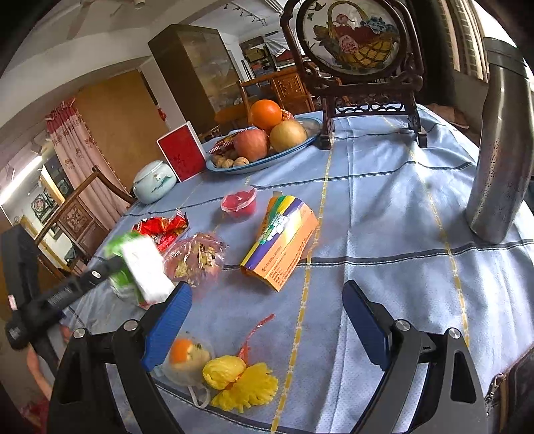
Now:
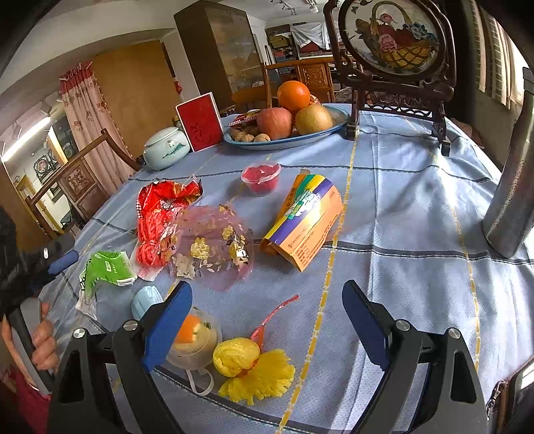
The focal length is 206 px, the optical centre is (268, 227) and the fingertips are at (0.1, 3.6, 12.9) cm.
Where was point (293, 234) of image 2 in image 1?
[265, 258]
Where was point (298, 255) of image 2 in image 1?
[273, 277]
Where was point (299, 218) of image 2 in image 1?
[270, 242]
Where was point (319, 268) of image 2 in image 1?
[296, 286]
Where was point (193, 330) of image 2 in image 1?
[187, 351]
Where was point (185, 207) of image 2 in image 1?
[175, 239]
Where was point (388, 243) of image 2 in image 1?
[363, 252]
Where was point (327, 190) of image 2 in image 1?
[297, 210]
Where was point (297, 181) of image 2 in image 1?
[270, 204]
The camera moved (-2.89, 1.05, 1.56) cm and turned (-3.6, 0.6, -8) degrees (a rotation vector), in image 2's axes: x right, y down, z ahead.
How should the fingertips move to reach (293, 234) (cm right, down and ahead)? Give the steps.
Match in image 1: (265, 258)
Lens distortion: small
Corrected for the turn = (265, 258) rotated by (3.6, -0.6, 8) degrees = (260, 244)
Shift in x = 260 - 293 = -33 px
Pixels from centre = 260 - 268 = -8 px
Depth = (focal length × move right - pixels from centre × move ahead) / shift = (206 × (-2.89) - (-8) × 1.56) / (-33) = (-595.34 - (-12.48)) / (-33) = -582.86 / (-33) = 17.7 cm
Right of the camera = (x - centre x) × depth / focal length = (293 - 268) × 17.7 / 206 = 2.1 cm
Down from the camera = (y - centre y) × depth / focal length = (234 - 227) × 17.7 / 206 = 0.6 cm
From the fingertips = (right, down, depth) - fingertips = (2.1, 0.6, 17.7) - (0.1, 3.6, 12.9) = (2.0, -3.0, 4.8) cm
Between the fingers? no
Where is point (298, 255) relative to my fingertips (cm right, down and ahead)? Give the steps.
Match in image 1: (273, 277)
Lens distortion: small
Corrected for the turn = (273, 277) rotated by (3.6, -0.6, 8) degrees = (265, 264)
Shift in x = 265 - 298 = -33 px
Pixels from centre = 265 - 268 = -3 px
Depth = (focal length × move right - pixels from centre × move ahead) / shift = (206 × (-2.89) - (-3) × 1.56) / (-33) = (-595.34 - (-4.68)) / (-33) = -590.66 / (-33) = 17.9 cm
Right of the camera = (x - centre x) × depth / focal length = (298 - 268) × 17.9 / 206 = 2.6 cm
Down from the camera = (y - centre y) × depth / focal length = (255 - 227) × 17.9 / 206 = 2.4 cm
From the fingertips = (right, down, depth) - fingertips = (2.6, 2.4, 17.9) - (0.1, 3.6, 12.9) = (2.5, -1.2, 5.0) cm
Between the fingers? no
